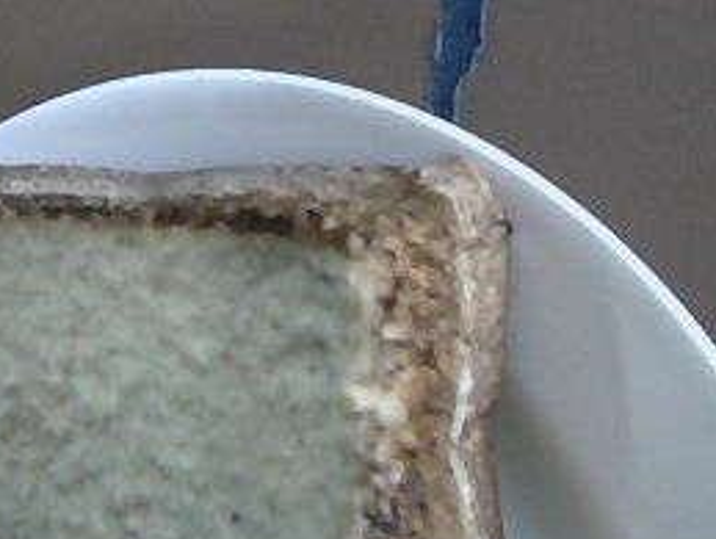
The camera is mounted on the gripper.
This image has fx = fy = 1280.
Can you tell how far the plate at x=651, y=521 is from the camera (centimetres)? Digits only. 19.4
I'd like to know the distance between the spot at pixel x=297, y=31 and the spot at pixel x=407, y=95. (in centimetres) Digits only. 2.6
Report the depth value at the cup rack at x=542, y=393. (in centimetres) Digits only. Not visible
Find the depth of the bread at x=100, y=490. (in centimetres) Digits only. 16.3
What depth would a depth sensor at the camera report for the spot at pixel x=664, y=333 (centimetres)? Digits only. 18.6
